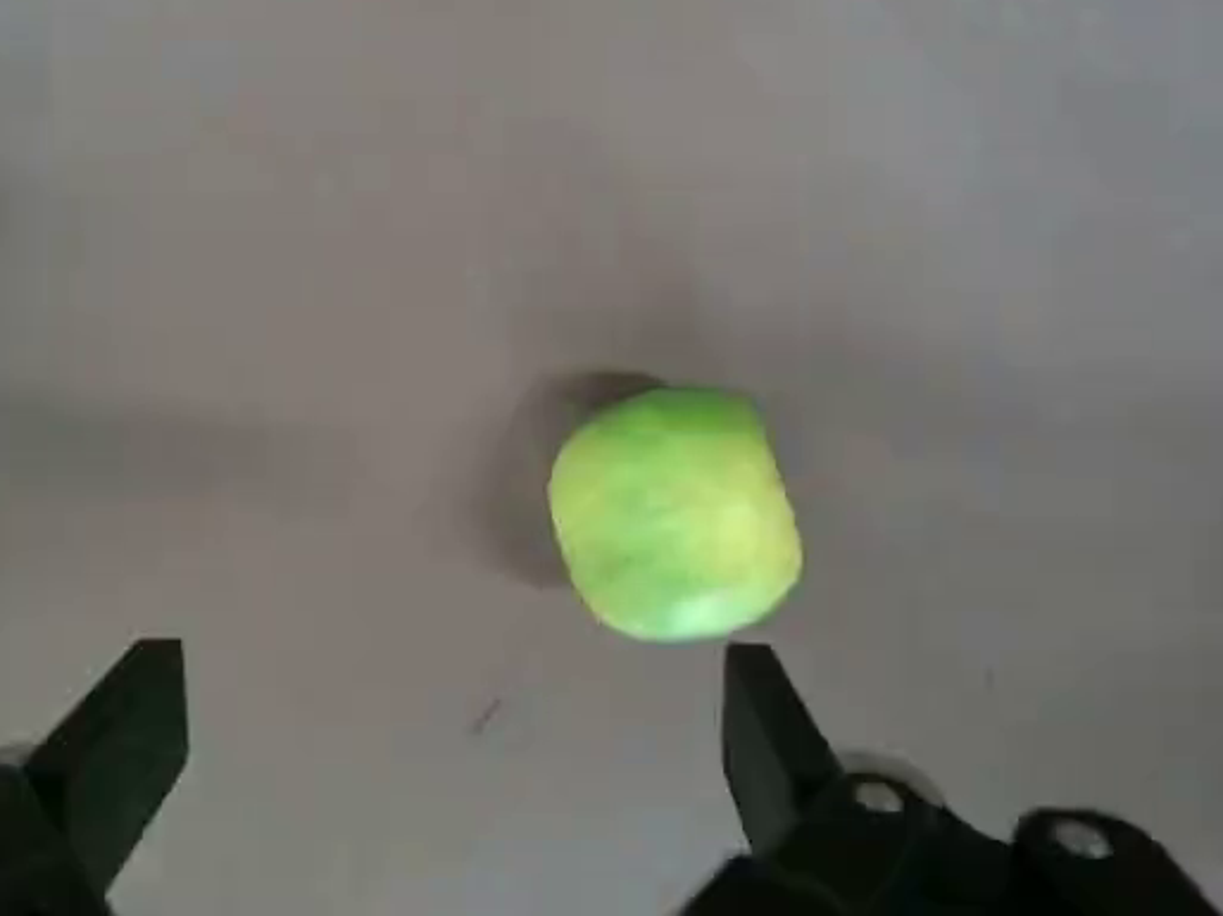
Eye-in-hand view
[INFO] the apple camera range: 269 millimeters
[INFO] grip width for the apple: 71 millimeters
